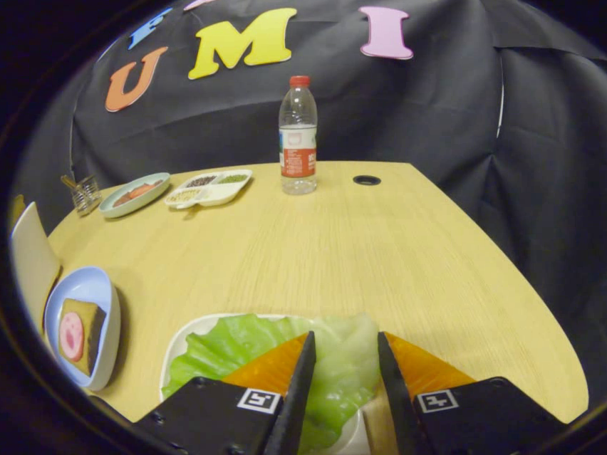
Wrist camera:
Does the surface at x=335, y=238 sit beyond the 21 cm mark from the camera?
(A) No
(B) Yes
B
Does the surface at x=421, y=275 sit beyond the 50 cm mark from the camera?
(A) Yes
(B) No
B
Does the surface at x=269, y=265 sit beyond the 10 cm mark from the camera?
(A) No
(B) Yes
B
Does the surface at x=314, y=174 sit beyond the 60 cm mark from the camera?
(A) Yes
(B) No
B
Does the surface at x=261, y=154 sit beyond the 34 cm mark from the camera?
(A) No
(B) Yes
B
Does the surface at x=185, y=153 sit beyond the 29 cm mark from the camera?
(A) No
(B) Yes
B
